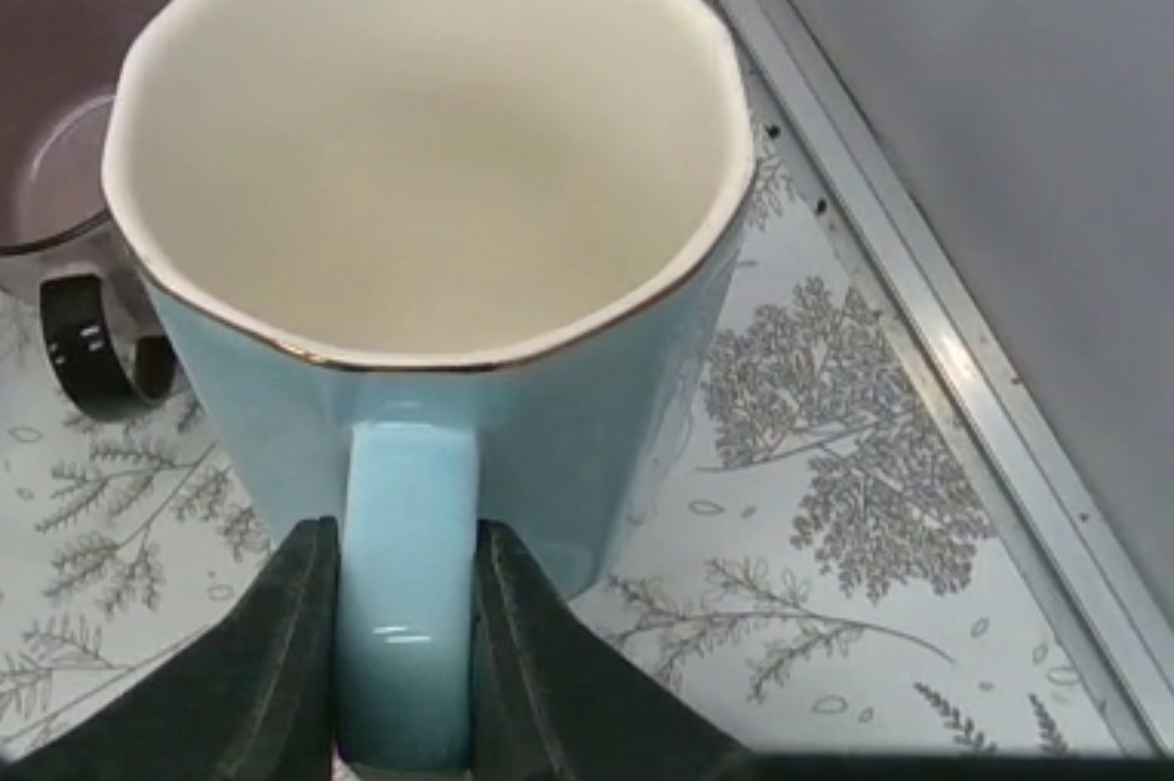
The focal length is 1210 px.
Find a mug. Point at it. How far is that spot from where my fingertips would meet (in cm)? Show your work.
Where the fingertips would meet: pixel (407, 547), depth: about 14.9 cm
Mug: pixel (428, 161), depth: about 17.7 cm
Ahead = object depth - fingertip depth = 17.7 - 14.9 = 2.8 cm
Right of the fingertips: about 0.3 cm
Down from the fingertips: about -5.3 cm
Total distance = sqrt(ahead^2 + right^2 + down^2) = sqrt(2.8^2 + 0.3^2 + (-5.3)^2) = 6.0 cm
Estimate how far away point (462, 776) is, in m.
0.127
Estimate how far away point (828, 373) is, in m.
0.329
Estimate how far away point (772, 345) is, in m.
0.332
